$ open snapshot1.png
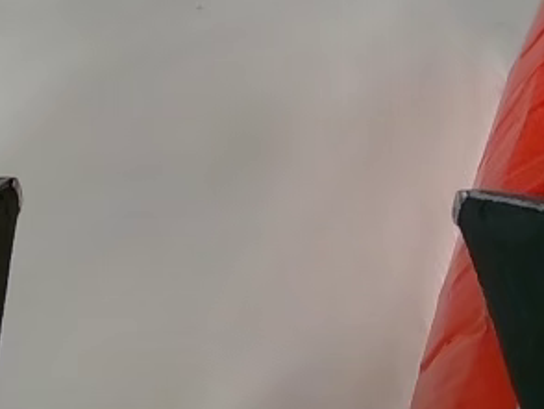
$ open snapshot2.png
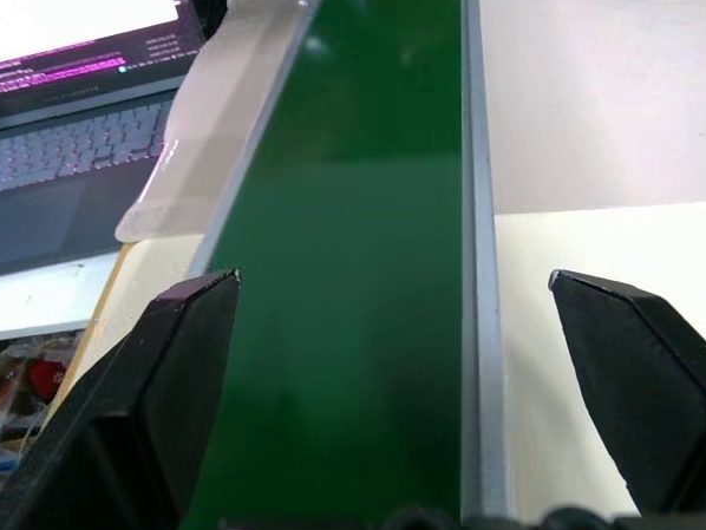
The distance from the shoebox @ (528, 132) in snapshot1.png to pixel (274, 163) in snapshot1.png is 8.2 cm.
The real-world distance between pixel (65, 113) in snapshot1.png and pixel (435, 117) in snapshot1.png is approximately 11.8 cm.
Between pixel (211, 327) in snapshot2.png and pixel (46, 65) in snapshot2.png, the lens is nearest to pixel (211, 327) in snapshot2.png.
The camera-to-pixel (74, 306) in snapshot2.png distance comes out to 34.5 cm.
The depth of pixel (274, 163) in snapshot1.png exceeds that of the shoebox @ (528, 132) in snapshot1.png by 6.3 cm.
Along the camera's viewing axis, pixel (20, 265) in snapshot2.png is 38.1 cm out.
